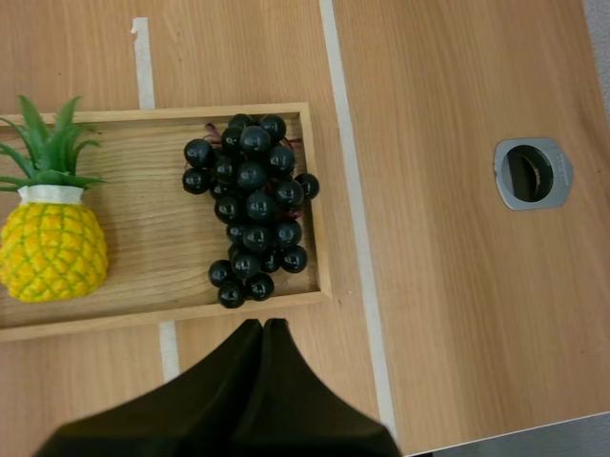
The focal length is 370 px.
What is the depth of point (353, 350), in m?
0.307
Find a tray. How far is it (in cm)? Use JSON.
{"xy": [164, 232], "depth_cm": 28.7}
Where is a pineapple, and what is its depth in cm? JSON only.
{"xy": [53, 259], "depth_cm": 22.2}
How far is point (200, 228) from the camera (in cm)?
29.2
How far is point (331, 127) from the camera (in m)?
0.325
